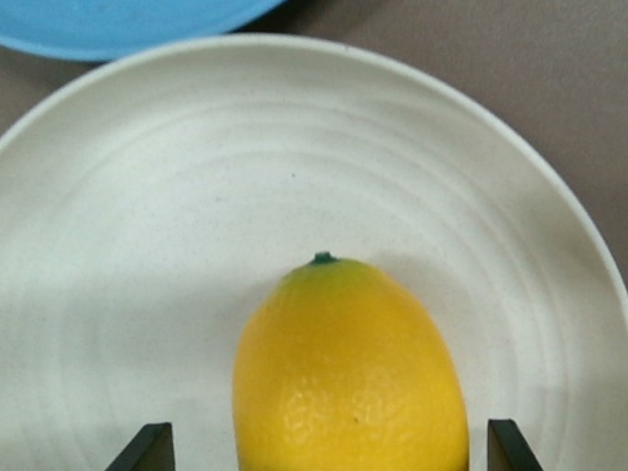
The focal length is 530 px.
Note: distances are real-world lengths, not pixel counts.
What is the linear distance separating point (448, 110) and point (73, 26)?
0.370ft

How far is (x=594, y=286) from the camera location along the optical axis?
0.139 m

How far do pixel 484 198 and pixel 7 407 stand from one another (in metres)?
0.167

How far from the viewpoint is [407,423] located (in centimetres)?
12.2

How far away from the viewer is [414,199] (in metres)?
0.162

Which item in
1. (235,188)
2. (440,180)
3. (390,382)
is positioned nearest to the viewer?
(390,382)

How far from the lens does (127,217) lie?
0.177m

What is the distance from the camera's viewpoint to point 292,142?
0.166 meters

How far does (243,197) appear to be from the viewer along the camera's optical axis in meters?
0.175

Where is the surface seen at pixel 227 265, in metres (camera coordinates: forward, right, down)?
(0.180, -0.028, 0.010)

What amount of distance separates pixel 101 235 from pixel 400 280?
0.097 meters

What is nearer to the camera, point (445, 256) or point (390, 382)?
point (390, 382)

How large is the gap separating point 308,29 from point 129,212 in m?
0.081

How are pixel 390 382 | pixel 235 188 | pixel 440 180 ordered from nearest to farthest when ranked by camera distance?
pixel 390 382, pixel 440 180, pixel 235 188

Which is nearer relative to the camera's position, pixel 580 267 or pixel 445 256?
pixel 580 267

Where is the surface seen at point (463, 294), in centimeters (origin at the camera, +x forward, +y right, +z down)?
(16.1, 4.6, 1.8)

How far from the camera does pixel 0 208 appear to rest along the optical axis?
162 mm

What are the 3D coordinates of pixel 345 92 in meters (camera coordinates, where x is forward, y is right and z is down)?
(0.150, 0.009, -0.040)

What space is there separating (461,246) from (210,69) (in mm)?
89

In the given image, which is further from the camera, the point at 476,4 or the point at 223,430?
the point at 223,430

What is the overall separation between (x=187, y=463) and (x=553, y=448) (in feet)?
0.414

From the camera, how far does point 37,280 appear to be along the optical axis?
0.586 feet

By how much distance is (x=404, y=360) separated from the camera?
0.419 feet
